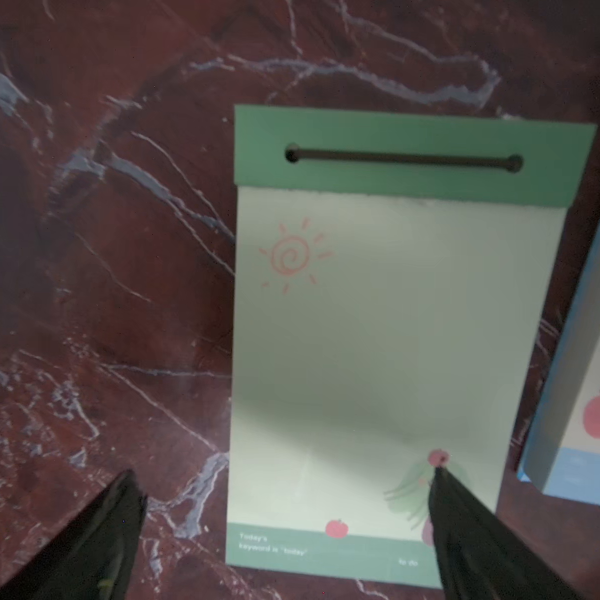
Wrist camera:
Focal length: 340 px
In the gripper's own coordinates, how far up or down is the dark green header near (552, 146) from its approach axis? 81 mm up
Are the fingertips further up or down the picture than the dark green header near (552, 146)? down
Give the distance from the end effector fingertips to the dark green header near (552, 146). approx. 111 mm
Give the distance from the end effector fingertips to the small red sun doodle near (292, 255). approx. 62 mm
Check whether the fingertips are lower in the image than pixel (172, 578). no
